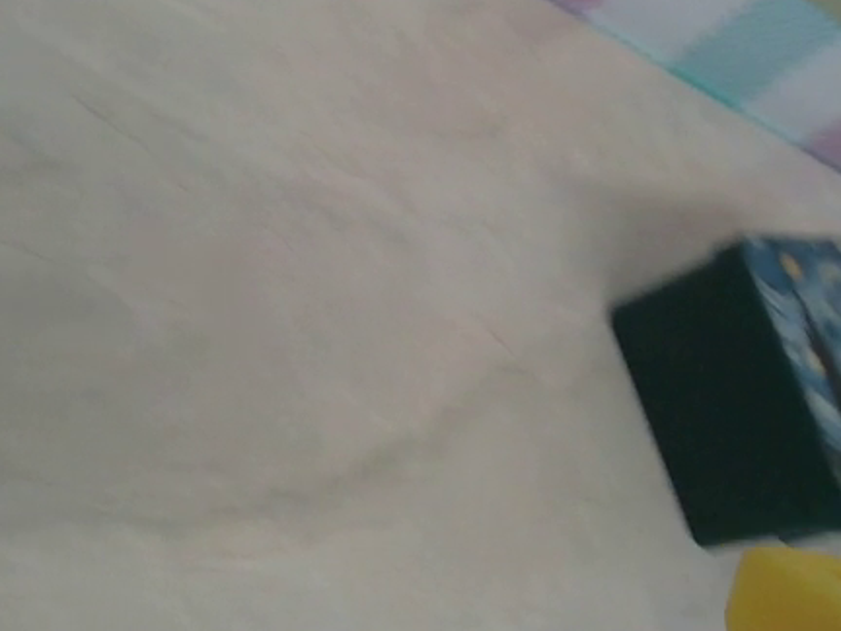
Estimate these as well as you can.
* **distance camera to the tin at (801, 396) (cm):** 30.4
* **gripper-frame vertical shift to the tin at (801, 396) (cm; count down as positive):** 9.6
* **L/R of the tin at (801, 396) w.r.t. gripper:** right
